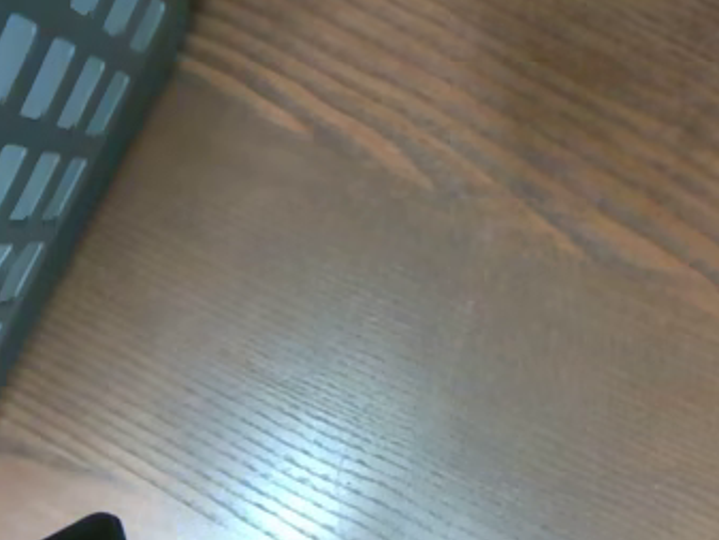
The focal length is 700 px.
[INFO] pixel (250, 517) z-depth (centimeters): 33
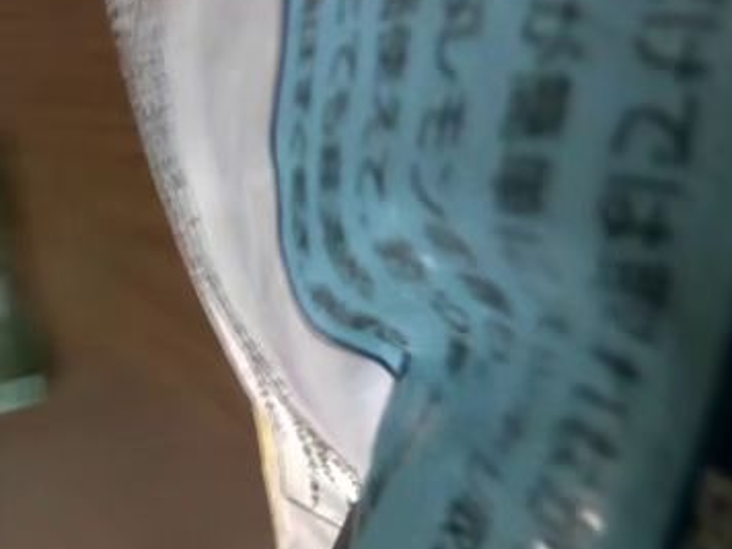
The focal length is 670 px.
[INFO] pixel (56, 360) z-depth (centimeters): 29
